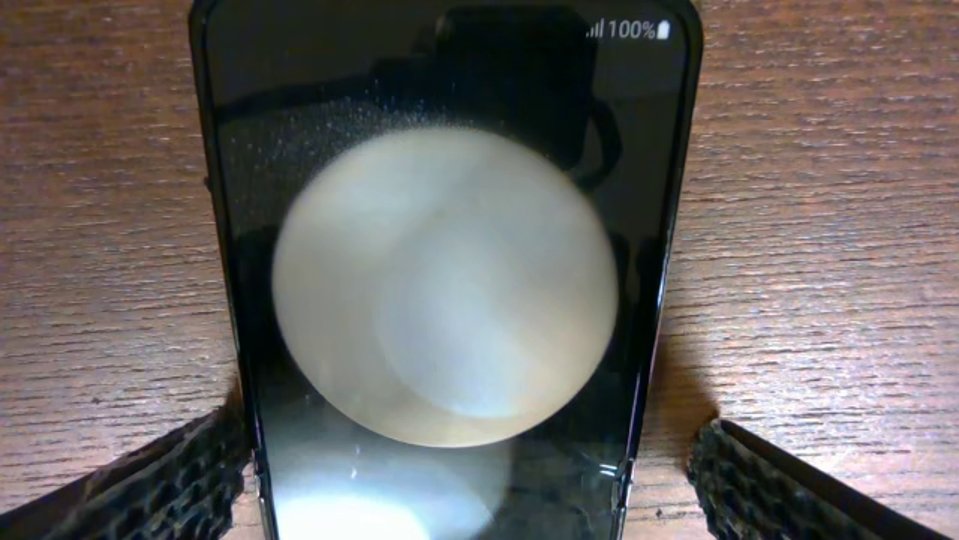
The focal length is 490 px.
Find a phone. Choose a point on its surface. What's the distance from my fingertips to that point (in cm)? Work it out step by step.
Where the fingertips would meet: pixel (475, 443), depth ≈ 9.5 cm
Phone: pixel (567, 75), depth ≈ 7.4 cm
Ahead = object depth − fingertip depth = 7.4 − 9.5 = -2.1 cm
Right of the fingertips ≈ 1.4 cm
Down from the fingertips ≈ -6.3 cm
Straight-line distance = √(ahead² + right² + down²) = √((-2.1)² + 1.4² + (-6.3)²) = 6.8 cm
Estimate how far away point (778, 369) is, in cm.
9.2
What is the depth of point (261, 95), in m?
0.075
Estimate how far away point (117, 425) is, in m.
0.097
